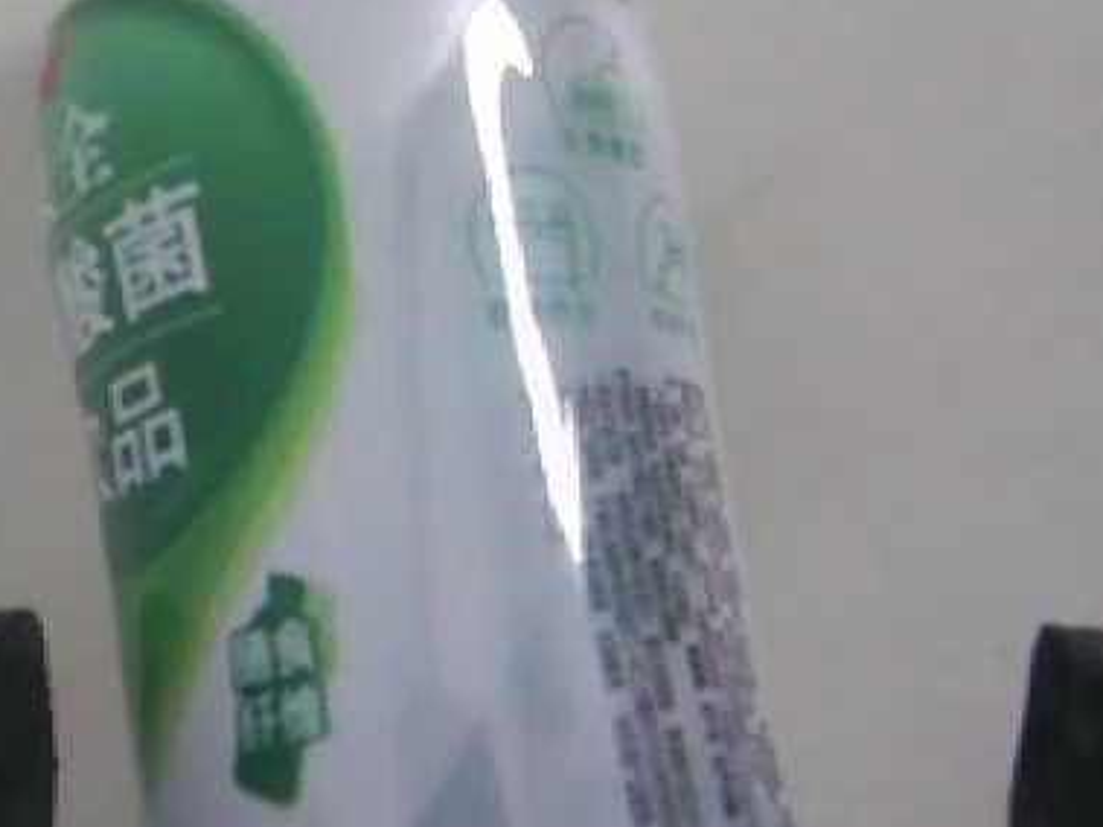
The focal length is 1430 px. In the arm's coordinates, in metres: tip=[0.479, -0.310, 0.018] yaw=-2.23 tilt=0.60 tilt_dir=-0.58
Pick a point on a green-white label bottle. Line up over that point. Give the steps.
Green-white label bottle: pixel (397, 438)
Going straight down, the gripper lands at: (555, 724)
Offset right in the image ≈ -0.012 m
Offset up in the image ≈ 0.021 m
Image right, in the arm's axes = (cos(yaw), sin(yaw)) = (cos(-2.23), sin(-2.23)) = (-0.612, -0.790)
Image up, in the arm's axes = (-sin(yaw), cos(yaw)) = (0.790, -0.612)
Move = offset right × image right + offset up × image up = -0.012 × (-0.612, -0.790) + 0.021 × (0.790, -0.612) = (0.024, -0.003) m
New position = tip + move = (0.479, -0.310) + (0.024, -0.003) = (0.503, -0.313) m
Distance to move = √(0.024² + (-0.003)²) = 0.024 m
Already lined up (within 0.02 m)? 0.024 ≥ 0.02, so no
